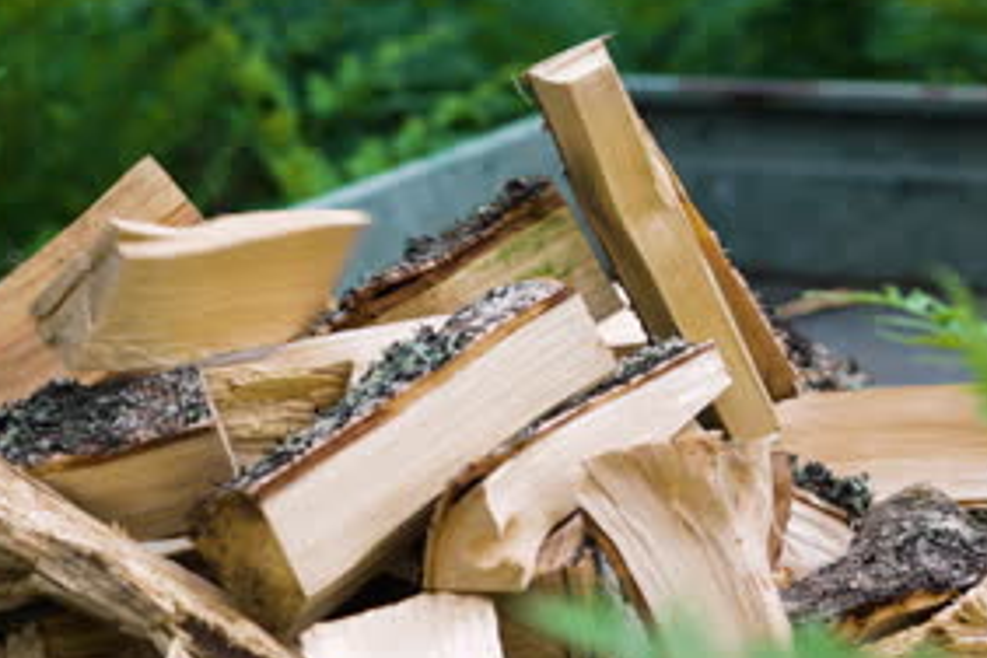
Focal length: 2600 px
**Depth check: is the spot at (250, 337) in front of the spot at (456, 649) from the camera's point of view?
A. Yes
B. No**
B

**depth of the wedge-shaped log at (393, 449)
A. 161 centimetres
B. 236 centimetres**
A

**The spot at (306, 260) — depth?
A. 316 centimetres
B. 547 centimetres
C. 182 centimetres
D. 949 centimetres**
C

